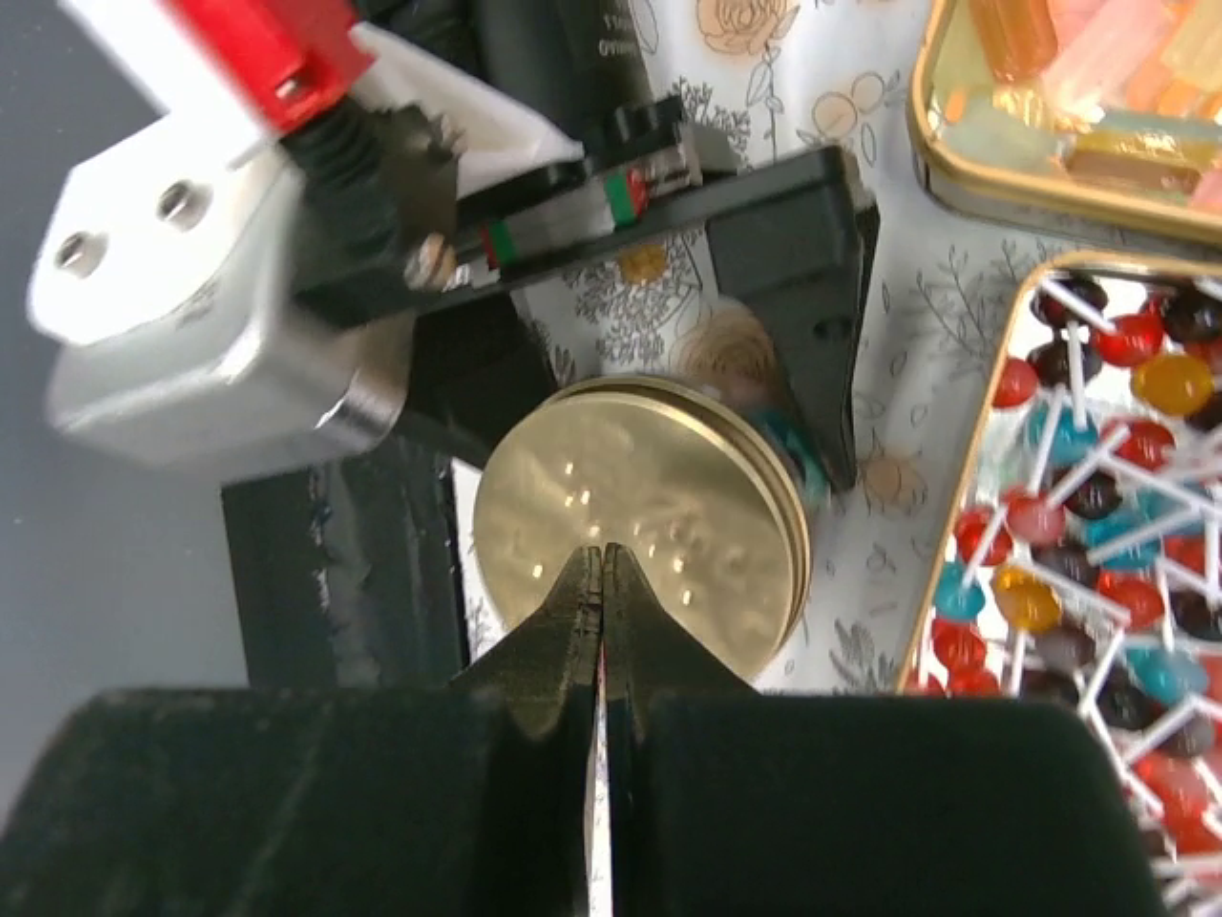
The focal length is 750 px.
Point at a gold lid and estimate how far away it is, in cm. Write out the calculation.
Position in the image: (638, 463)
Endpoints: (482, 480), (808, 551)
Size in pixels = √((808 - 482)² + (551 - 480)²) = 334 px
True size ≈ 8.1 cm
Depth = focal length · true size / size in pixels = 750 · 8.1 / 334 = 18.2 cm
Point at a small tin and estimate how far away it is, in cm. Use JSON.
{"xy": [1045, 134], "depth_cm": 17.5}
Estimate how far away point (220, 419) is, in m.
0.090
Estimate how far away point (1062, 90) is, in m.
0.173
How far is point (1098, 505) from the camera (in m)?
0.186
